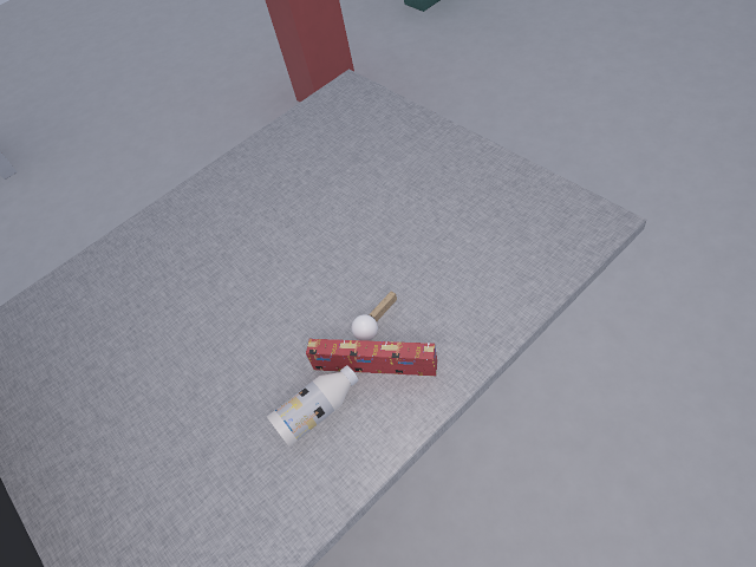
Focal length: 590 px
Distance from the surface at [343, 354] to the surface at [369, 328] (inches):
3
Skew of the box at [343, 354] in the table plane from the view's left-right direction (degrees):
8
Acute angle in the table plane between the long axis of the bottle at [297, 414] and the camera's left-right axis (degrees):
39
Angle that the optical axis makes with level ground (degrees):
52
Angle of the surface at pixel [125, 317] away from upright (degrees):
90
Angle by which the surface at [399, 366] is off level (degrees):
90
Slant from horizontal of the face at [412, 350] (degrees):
0
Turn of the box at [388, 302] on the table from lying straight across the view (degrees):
50
